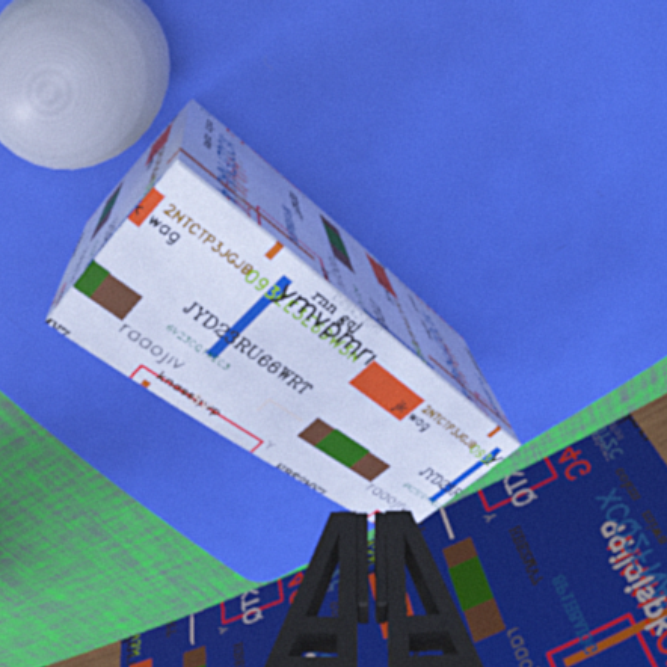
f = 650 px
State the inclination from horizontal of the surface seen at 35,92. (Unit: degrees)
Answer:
9°.
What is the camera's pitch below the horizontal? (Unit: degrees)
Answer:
56°.
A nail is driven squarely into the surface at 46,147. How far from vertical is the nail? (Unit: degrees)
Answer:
35°.
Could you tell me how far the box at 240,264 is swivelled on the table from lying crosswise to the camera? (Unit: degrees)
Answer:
46°.
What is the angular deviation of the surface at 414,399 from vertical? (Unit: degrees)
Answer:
90°.
